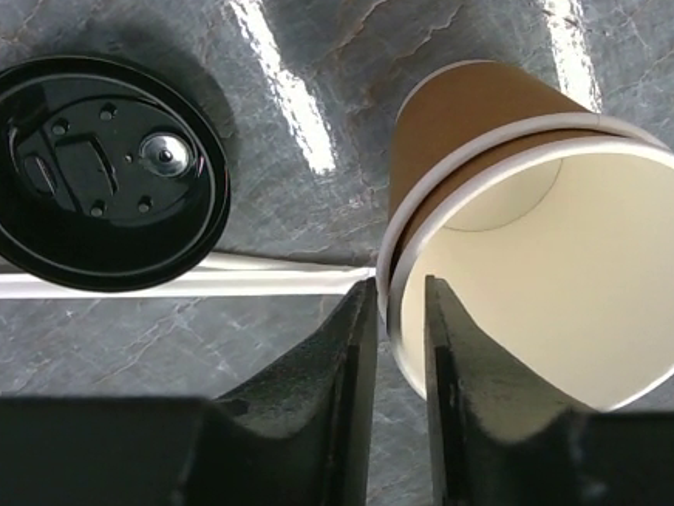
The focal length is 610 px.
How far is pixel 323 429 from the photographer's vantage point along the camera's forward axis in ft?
0.21

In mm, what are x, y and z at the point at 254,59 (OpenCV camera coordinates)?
(-29, -69, 215)

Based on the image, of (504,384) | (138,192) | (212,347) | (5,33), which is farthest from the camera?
(212,347)

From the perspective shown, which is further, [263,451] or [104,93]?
[104,93]

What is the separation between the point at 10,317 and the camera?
0.903 feet

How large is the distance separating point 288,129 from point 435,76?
0.06 m

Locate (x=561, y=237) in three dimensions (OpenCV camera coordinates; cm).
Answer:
(7.6, -0.5, 19.9)

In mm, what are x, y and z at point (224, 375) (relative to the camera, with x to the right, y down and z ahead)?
(-52, 58, 299)

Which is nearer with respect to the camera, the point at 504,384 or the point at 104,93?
the point at 504,384

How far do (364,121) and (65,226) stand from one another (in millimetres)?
119

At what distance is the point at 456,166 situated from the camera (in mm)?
129

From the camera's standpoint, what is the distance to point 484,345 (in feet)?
0.33

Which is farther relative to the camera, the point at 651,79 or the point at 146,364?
the point at 146,364

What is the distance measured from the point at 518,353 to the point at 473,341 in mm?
78

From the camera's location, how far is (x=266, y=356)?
29.4cm

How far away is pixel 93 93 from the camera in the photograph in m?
0.21

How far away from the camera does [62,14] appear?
206 millimetres

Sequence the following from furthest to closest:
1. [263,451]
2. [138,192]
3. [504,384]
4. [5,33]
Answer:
[138,192] → [5,33] → [504,384] → [263,451]

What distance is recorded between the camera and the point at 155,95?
20.1cm

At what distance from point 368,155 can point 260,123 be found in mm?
43

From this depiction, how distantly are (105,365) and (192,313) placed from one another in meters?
0.05

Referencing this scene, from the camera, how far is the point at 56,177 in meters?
0.23

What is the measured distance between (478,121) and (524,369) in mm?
69
